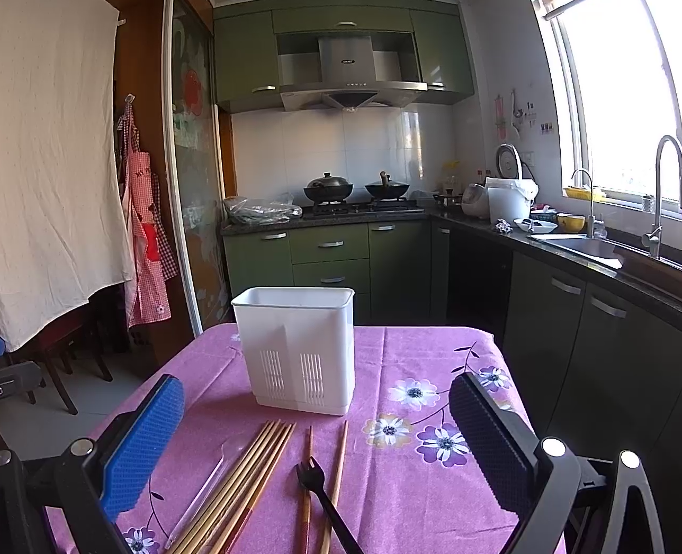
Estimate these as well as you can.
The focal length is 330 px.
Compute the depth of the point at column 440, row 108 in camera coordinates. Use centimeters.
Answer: I'd estimate 227.7 cm.
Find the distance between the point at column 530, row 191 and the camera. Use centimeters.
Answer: 126.6 cm or so.
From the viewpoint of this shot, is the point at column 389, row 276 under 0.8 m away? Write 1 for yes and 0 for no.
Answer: 0
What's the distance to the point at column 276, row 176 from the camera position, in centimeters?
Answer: The point at column 276, row 176 sits about 228.3 cm away.
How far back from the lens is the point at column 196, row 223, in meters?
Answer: Maybe 1.518 m.
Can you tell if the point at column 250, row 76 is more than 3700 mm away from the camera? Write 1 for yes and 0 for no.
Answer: 0
